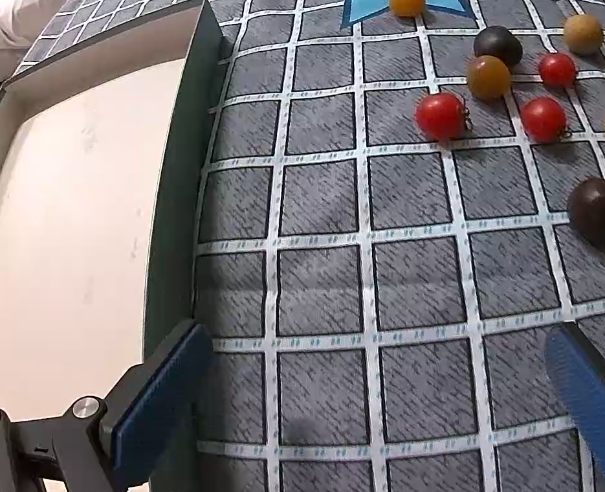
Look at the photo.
> Compute the norm of the vector from the dark plum located at 597,208 to the dark-rimmed tray located at 185,129. [millimetres] Leave out the unit.
187
> Compute the norm of the vector from pixel 37,134 to pixel 140,316. [millimetres] Leave out the unit.
194
> Compute the norm of the vector from pixel 600,159 to pixel 378,480. [millimetres] Leave out the unit.
173
> Compute the norm of the vector from pixel 582,106 to pixel 401,329. [millimetres] Leave out the unit.
152
> Is it more than 200 millimeters from the camera to the dark plum located at 597,208? True or false?
False.
> which of pixel 401,329 and the dark-rimmed tray located at 185,129 does the camera see from farther away
dark-rimmed tray located at 185,129
> Which is at less depth: pixel 582,106 or pixel 378,480?
pixel 378,480
> Which is nearer to us in this shot, pixel 498,404 or pixel 600,159?
pixel 498,404
